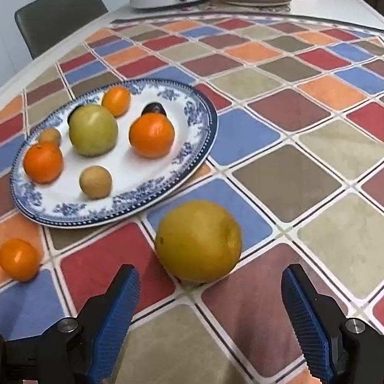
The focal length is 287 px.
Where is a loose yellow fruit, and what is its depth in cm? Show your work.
Position in the image: (198, 240)
Edge pixels: (168, 212), (229, 273)
Size in pixels = √((229 - 168)² + (273 - 212)²) = 86 px
True size ≈ 4.7 cm
Distance = focal length · true size / size in pixels = 287 · 4.7 / 86 = 15.7 cm
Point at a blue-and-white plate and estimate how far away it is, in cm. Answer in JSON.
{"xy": [193, 105], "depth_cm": 28.2}
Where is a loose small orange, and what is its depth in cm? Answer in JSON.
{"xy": [19, 259], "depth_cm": 16.3}
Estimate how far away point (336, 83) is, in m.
0.324
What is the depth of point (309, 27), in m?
0.493
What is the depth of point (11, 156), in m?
0.283
